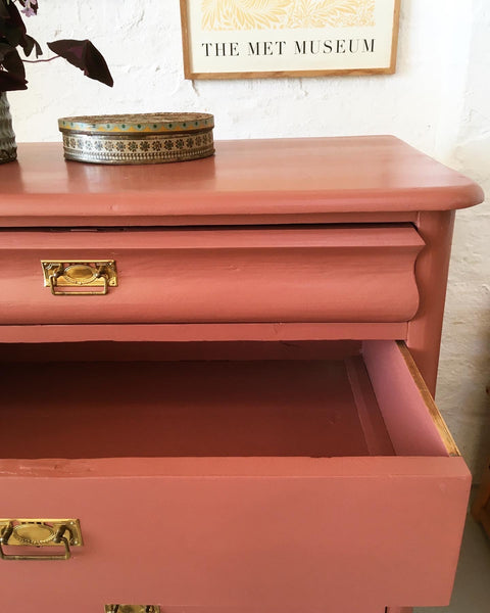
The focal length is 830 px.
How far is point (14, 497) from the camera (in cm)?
87.5
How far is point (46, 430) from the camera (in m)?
1.217
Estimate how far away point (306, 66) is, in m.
1.377
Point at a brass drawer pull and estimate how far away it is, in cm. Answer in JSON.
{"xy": [80, 277], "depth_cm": 98.5}
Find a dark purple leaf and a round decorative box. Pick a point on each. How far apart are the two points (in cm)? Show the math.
Dark purple leaf: at (84, 58), depth ≈ 104.8 cm
Round decorative box: at (138, 137), depth ≈ 109.2 cm
Offset in the image plane ≈ 11.0 cm
Depth offset = 109.2 - 104.8 = 4.4 cm
Total distance = √(offset in the image plane² + depth offset²) = √(11.0² + 4.4²) = 11.8 cm
